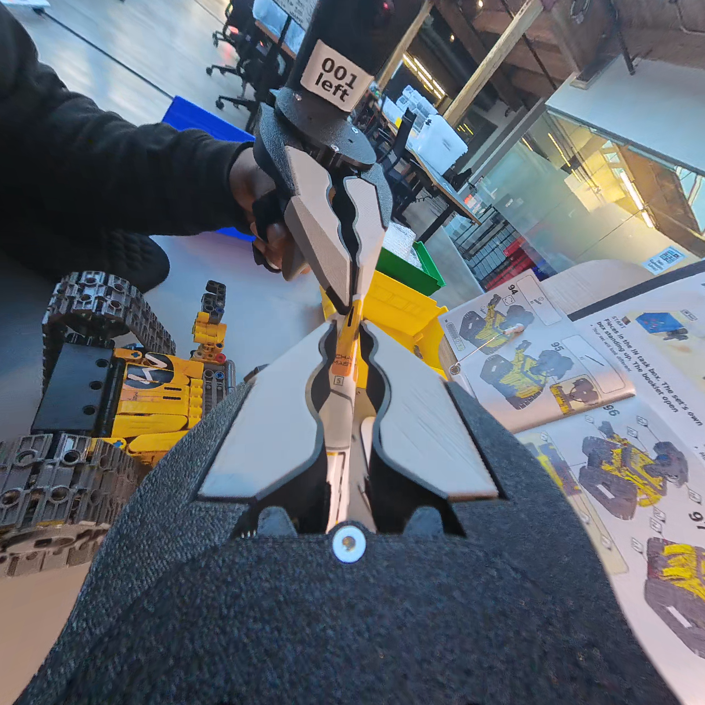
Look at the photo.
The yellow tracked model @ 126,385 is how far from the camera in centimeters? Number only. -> 19.0
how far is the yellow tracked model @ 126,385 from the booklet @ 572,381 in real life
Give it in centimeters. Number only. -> 37.0
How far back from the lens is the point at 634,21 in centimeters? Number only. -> 382.2
